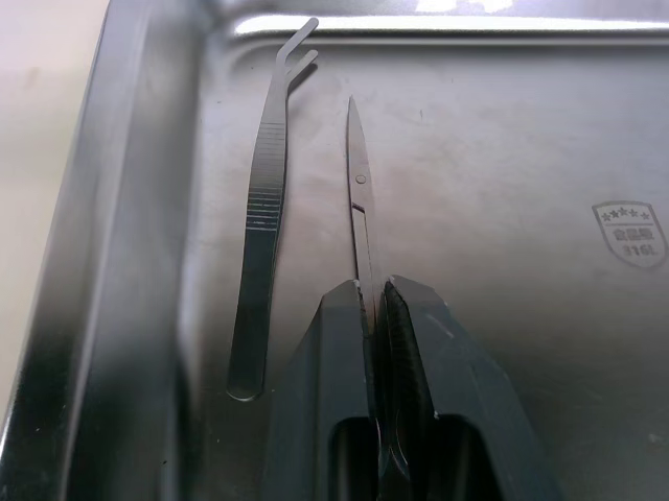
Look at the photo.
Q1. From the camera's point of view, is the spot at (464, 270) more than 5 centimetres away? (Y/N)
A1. Y

